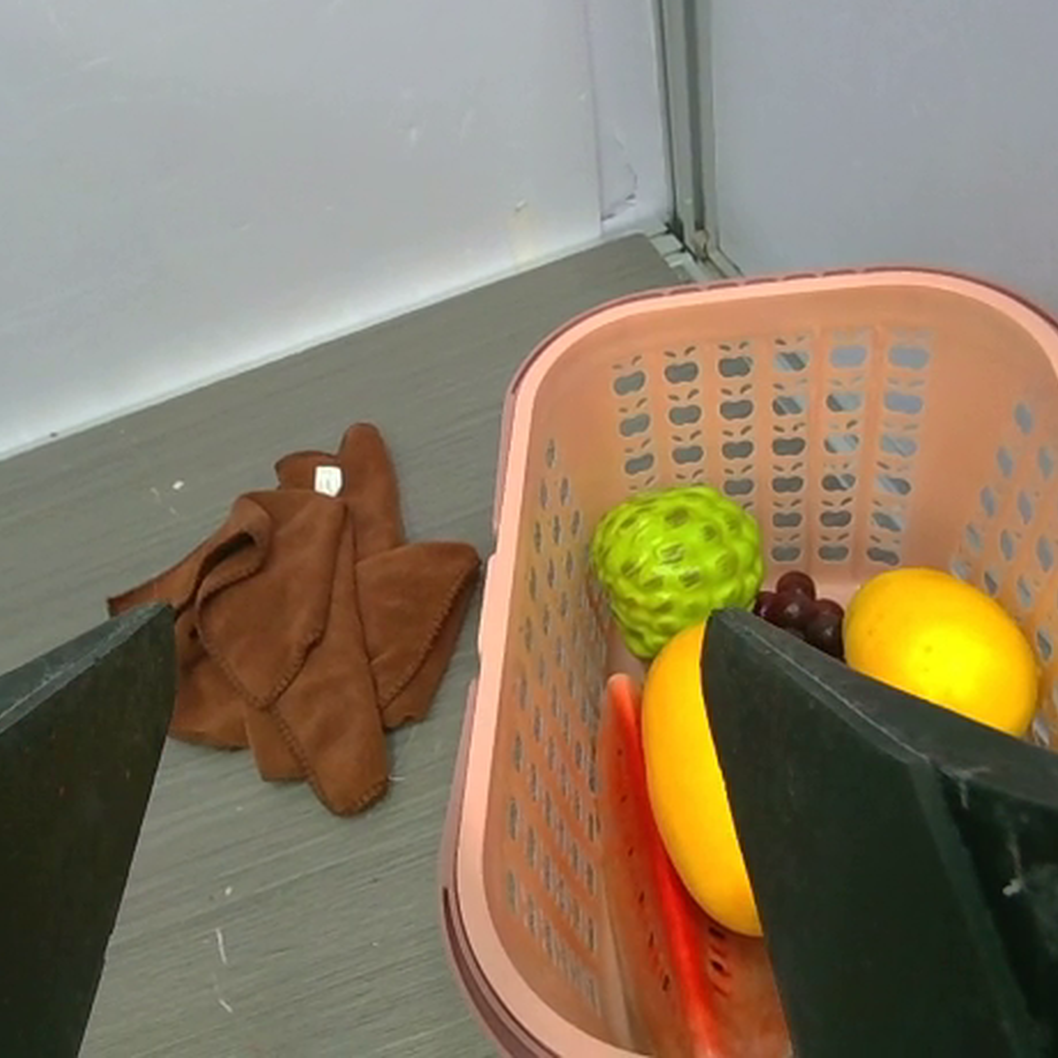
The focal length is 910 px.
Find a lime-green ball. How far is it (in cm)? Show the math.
Position in the image: (677, 550)
Edges: (608, 594), (752, 517)
Apparent size = √((752 − 608)² + (594 − 517)²) = 163 px
True size ≈ 7.0 cm
Distance = focal length × true size ÷ apparent size = 910 × 7.0 ÷ 163 = 39.1 cm
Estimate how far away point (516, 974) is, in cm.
21.8
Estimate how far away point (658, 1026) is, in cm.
29.8
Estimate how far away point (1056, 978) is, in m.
0.065
